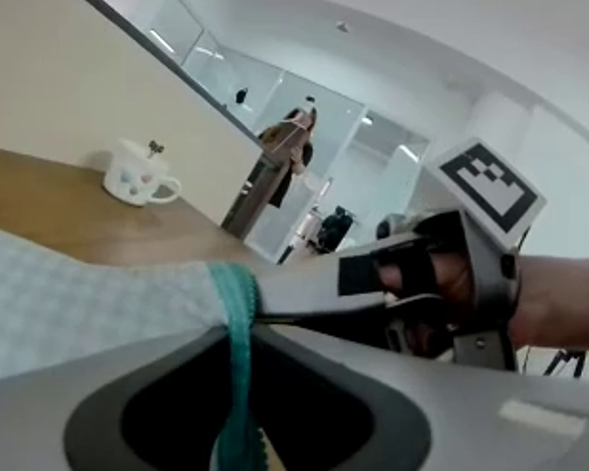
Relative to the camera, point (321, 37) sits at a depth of 3371 mm.
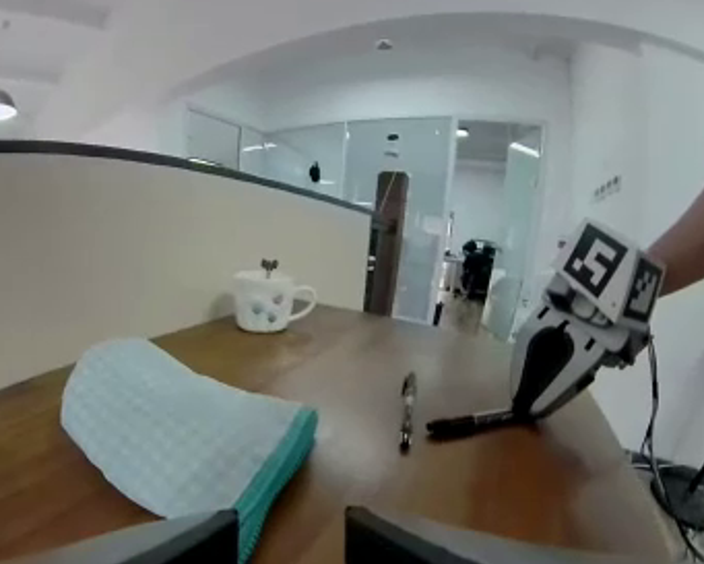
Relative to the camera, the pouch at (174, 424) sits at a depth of 158 mm.
